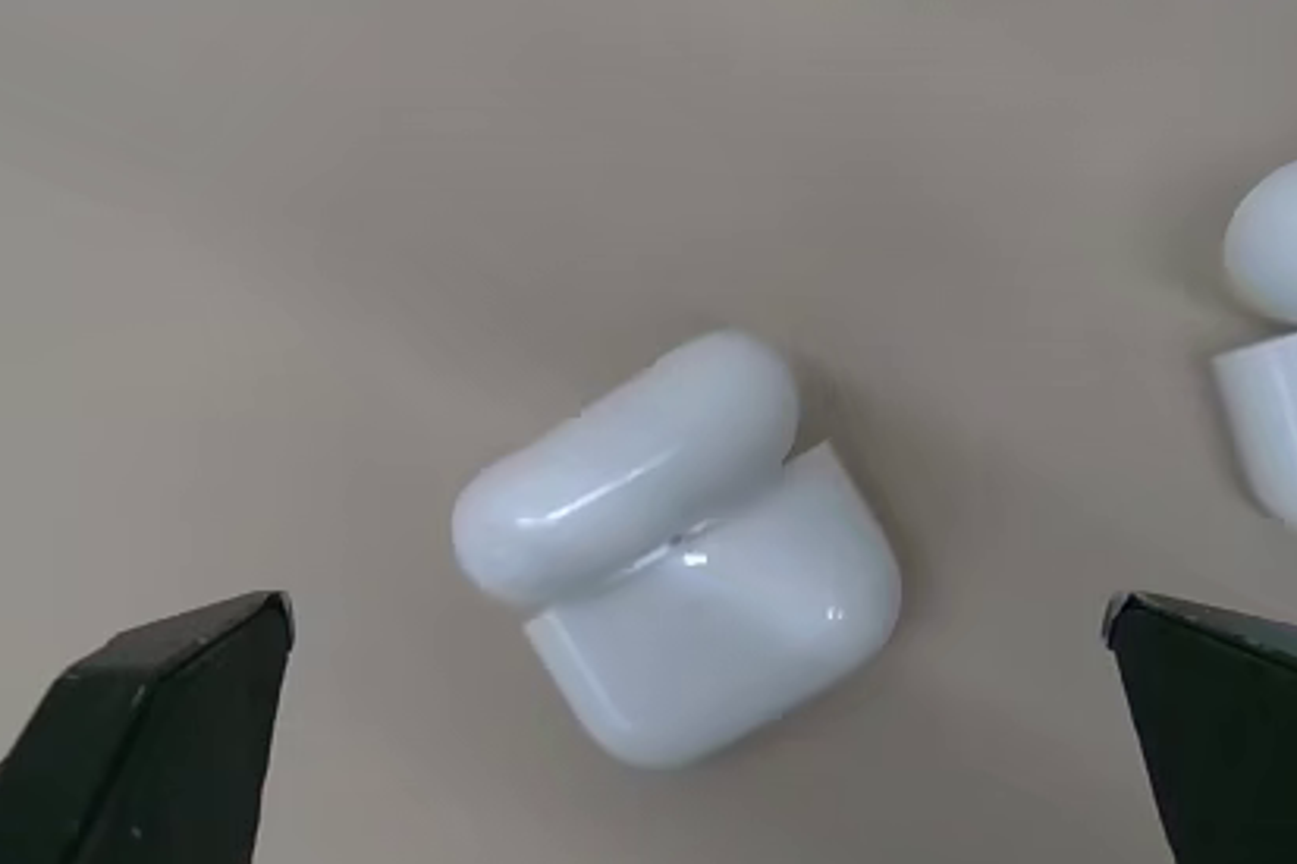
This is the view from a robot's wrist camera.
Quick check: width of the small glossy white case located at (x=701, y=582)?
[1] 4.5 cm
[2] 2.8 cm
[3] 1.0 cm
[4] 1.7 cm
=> [1]
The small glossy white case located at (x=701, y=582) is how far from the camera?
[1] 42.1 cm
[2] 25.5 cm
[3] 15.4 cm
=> [3]
